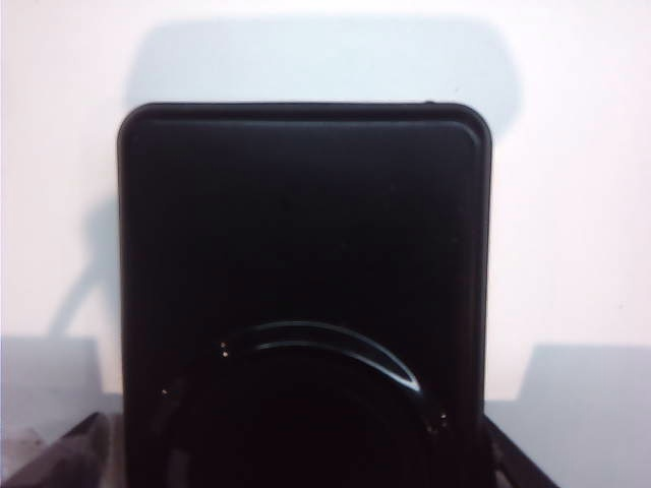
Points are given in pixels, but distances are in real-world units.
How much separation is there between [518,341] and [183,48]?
9.5cm

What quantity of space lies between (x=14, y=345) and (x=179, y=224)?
5.5cm

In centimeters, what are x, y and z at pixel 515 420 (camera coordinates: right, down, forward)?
(4.0, 3.9, 10.2)

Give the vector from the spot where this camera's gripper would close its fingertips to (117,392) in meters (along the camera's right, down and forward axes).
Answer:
(-0.039, -0.004, 0.008)

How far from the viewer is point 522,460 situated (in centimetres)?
8.3

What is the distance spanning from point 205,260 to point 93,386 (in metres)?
0.047

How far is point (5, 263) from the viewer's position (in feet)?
0.335

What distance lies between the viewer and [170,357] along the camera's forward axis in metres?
0.085

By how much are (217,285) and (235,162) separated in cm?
2.2

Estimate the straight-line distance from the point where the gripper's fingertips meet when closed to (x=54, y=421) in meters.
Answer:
0.055

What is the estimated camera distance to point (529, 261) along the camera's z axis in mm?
99

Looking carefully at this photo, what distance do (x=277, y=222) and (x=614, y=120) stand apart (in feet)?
0.240

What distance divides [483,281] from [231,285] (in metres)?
0.046

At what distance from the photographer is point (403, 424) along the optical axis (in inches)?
3.18

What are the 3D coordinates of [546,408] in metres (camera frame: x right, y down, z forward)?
(0.047, 0.036, 0.102)

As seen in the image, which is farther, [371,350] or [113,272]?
[113,272]

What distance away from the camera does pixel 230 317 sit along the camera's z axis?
0.083 m

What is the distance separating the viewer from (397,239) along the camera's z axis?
0.081 m

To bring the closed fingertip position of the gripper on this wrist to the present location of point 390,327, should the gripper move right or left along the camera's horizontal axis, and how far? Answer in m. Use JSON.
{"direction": "right", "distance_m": 0.019}

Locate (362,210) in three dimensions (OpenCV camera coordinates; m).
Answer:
(0.005, -0.006, 0.080)

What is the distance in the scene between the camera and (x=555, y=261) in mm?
99

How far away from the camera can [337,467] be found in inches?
3.21
